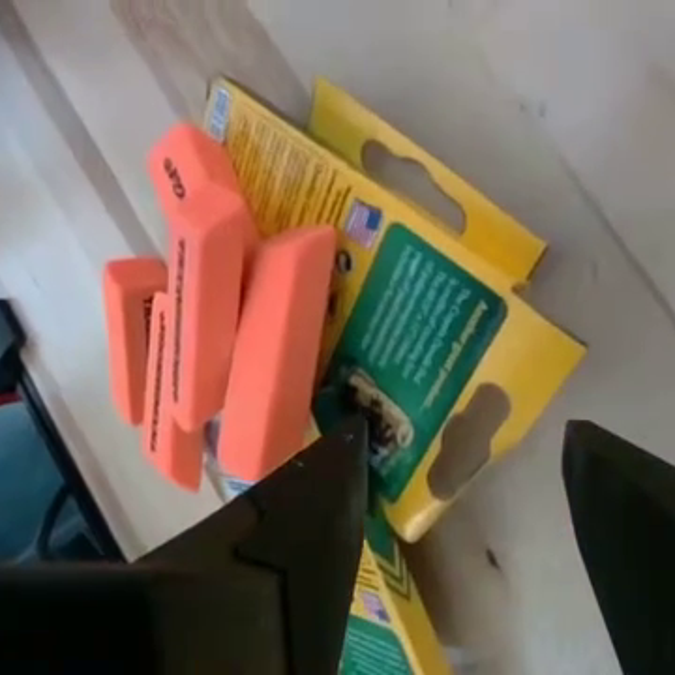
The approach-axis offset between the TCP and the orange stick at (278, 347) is 3 cm.
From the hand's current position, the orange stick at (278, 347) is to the left.
